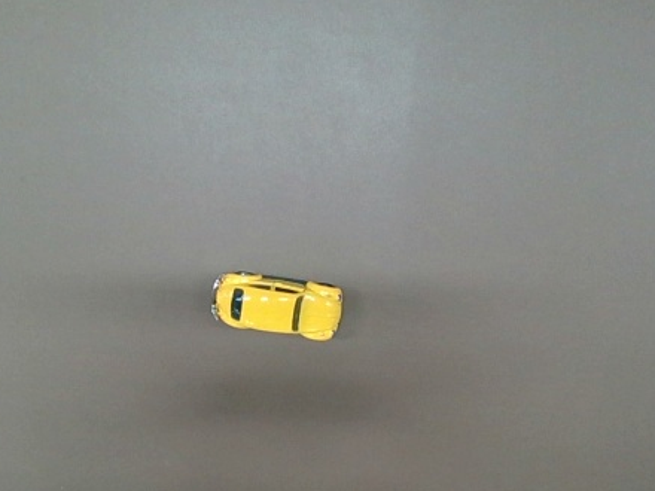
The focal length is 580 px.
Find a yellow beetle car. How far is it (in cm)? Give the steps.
Position in the image: (249, 299)
Edge pixels: (213, 295), (341, 315)
Apparent size = √((341 − 213)² + (315 − 295)²) = 130 px
Actual size ≈ 10.6 cm
Depth = focal length × actual size ÷ apparent size = 580 × 10.6 ÷ 130 = 47.3 cm
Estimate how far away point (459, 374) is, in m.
0.511
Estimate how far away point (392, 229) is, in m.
0.483
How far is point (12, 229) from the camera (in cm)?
48.8
